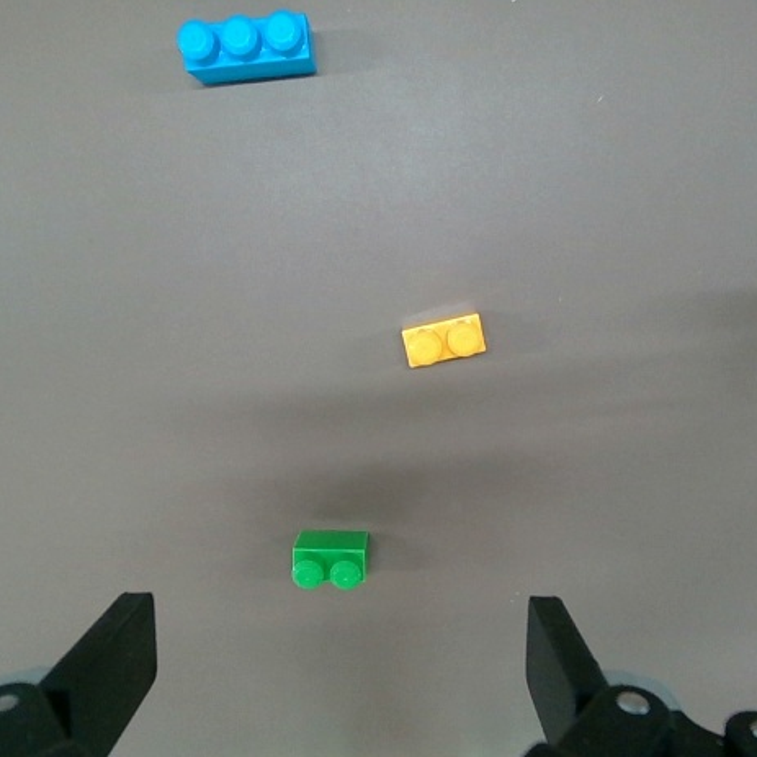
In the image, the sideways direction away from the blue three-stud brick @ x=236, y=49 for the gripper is right.
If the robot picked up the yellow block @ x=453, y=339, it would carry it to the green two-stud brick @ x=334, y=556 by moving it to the left in the frame.
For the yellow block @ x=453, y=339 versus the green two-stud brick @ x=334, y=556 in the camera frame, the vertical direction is up.
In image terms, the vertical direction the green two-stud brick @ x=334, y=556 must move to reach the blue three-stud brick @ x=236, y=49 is up.
